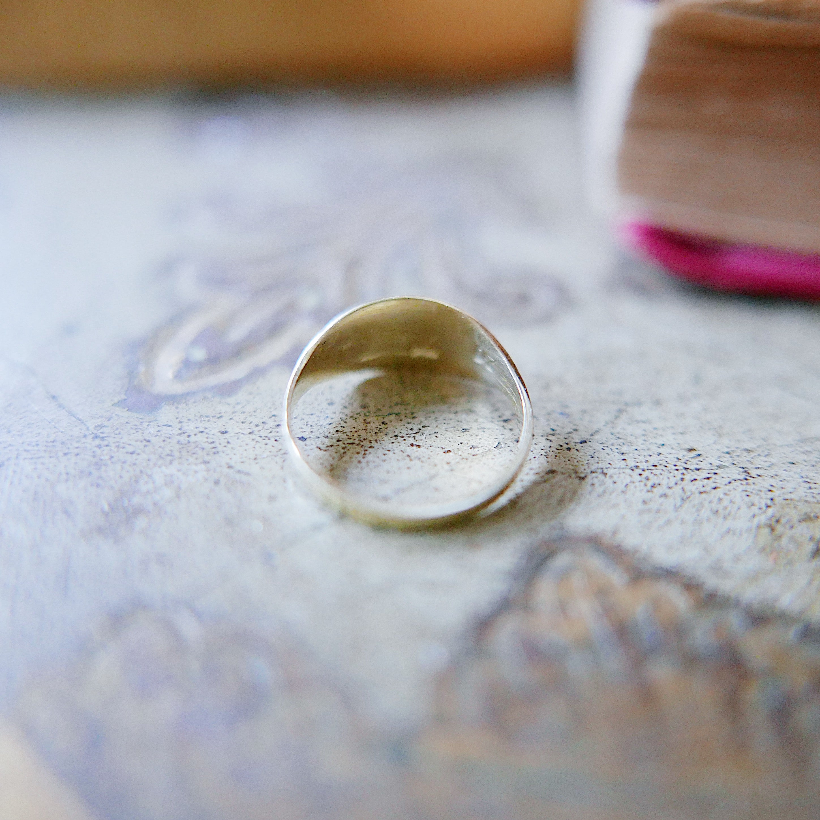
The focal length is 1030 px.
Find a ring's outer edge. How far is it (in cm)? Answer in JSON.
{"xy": [391, 510], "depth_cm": 7.8}
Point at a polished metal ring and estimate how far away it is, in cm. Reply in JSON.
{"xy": [424, 361], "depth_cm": 9.5}
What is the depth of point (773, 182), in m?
0.097
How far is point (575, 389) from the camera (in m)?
0.093
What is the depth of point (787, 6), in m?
0.088
